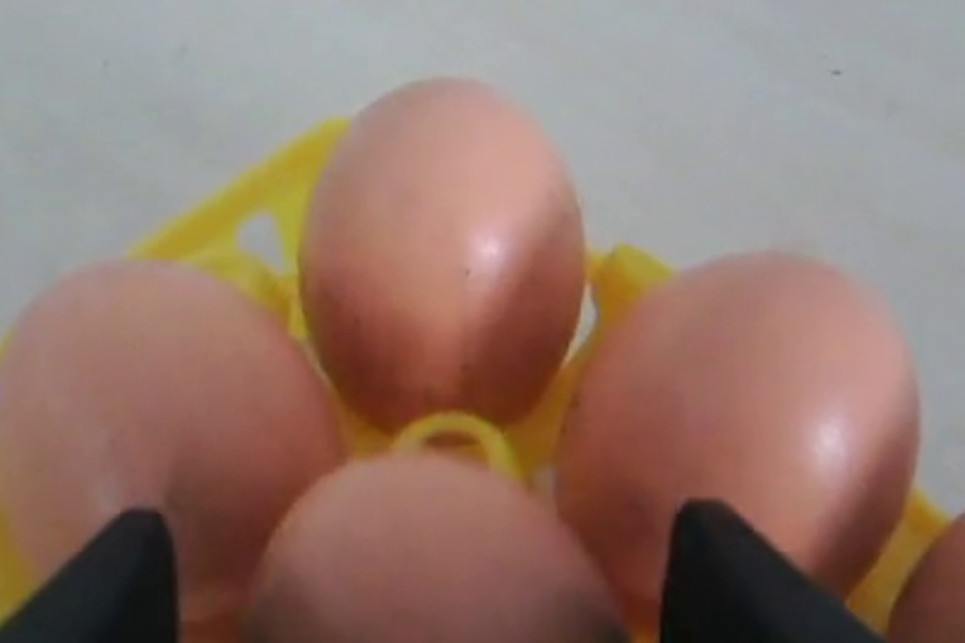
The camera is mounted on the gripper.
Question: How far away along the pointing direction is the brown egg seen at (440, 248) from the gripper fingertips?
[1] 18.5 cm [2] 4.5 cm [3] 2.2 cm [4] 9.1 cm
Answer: 2

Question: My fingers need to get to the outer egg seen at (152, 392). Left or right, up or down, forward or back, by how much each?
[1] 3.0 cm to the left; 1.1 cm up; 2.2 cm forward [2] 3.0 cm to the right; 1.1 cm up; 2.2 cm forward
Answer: 1

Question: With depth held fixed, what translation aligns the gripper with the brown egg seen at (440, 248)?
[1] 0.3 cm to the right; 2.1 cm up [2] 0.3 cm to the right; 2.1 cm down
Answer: 1

